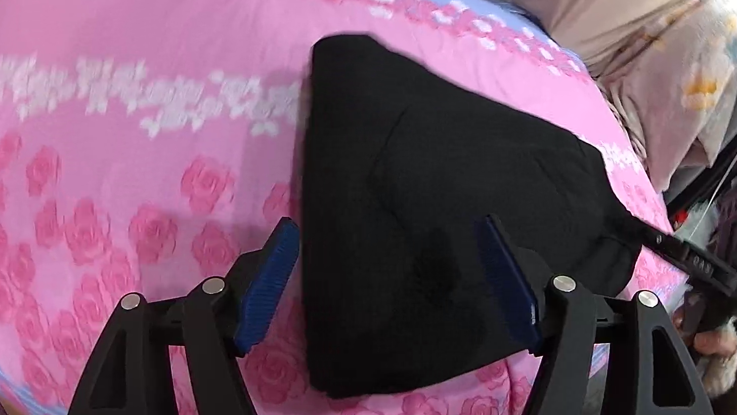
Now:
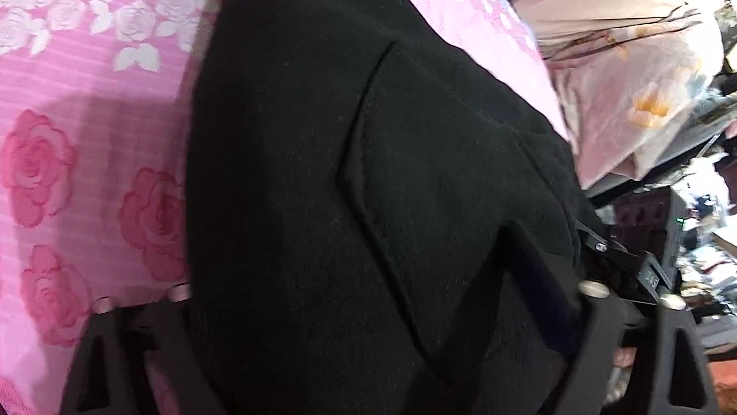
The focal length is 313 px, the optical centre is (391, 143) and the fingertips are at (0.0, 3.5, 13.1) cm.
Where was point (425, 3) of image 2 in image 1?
[459, 62]
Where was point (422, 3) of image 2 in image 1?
[455, 63]
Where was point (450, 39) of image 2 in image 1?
[486, 85]
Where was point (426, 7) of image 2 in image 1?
[460, 65]
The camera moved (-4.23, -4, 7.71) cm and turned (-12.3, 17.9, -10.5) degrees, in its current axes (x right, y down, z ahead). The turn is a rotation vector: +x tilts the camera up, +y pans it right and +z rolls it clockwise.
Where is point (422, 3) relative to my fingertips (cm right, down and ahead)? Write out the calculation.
Same point in image 1: (455, 63)
Lens distortion: too large to triangulate
Estimated depth ≈ 31.3 cm
Right of the camera ≈ 3.3 cm
Down from the camera ≈ -15.1 cm
Offset = (right, down, depth) − fingertips = (3.3, -15.1, 31.3) − (0.0, 3.5, 13.1) = (3.3, -18.6, 18.2) cm
Between the fingers? no
